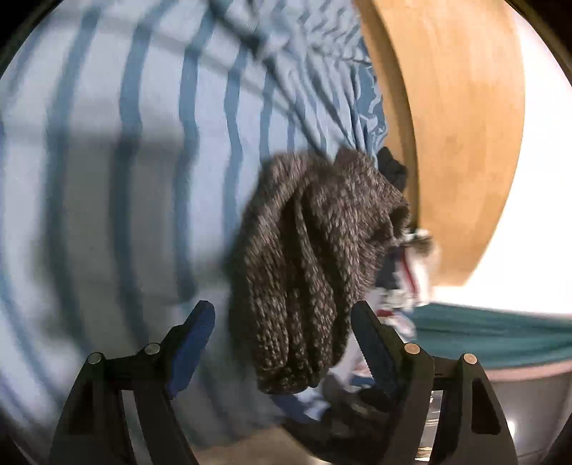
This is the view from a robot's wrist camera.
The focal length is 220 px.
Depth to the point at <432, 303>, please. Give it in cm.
About 102.9 centimetres.
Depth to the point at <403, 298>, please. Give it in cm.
About 70.6 centimetres.
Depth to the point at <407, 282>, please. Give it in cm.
About 70.2 centimetres.
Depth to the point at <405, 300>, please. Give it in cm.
About 70.7 centimetres.
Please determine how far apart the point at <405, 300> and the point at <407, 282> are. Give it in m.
About 0.073 metres.
